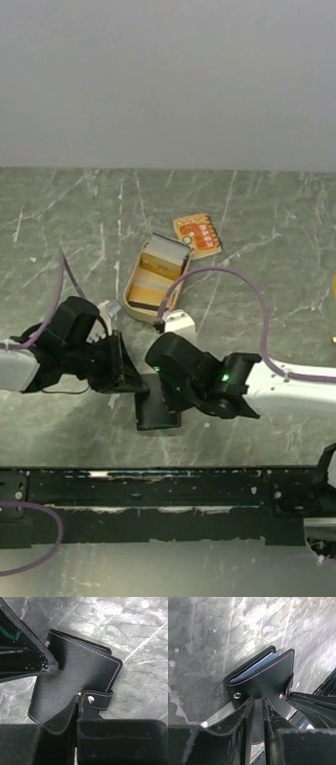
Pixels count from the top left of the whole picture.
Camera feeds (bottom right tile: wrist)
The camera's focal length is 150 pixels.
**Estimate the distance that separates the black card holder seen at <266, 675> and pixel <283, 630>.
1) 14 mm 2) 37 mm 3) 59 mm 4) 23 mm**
3

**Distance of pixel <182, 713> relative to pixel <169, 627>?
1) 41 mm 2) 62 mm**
2

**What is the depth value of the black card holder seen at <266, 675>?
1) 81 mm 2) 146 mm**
2

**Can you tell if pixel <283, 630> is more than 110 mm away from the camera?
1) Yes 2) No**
1

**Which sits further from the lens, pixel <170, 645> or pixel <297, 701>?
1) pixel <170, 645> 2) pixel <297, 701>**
2

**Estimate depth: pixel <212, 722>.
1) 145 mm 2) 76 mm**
1

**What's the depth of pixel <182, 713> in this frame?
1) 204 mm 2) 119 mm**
2

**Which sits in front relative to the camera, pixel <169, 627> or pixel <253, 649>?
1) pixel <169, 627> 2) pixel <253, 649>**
1

